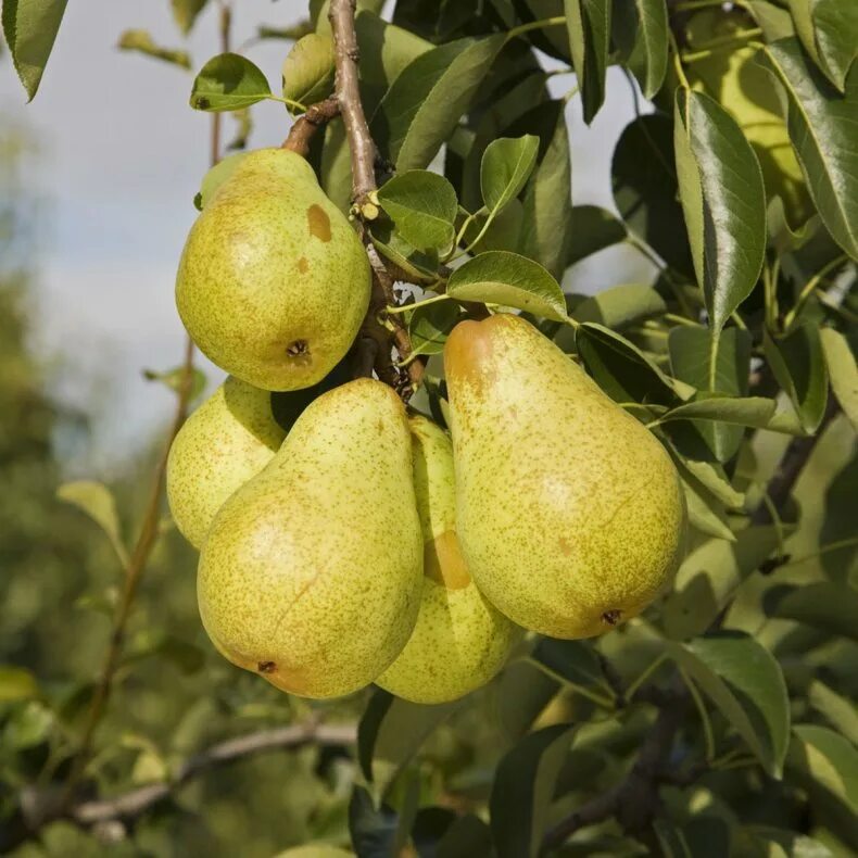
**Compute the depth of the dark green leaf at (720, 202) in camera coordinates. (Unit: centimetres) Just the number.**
61.0

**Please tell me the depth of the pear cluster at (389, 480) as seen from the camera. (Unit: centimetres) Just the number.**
56.4

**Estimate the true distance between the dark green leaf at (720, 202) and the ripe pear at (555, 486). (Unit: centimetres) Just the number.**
13.5

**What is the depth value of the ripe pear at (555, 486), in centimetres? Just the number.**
53.4

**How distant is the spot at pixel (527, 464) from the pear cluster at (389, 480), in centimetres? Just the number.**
4.7

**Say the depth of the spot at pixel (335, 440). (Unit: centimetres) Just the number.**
56.5

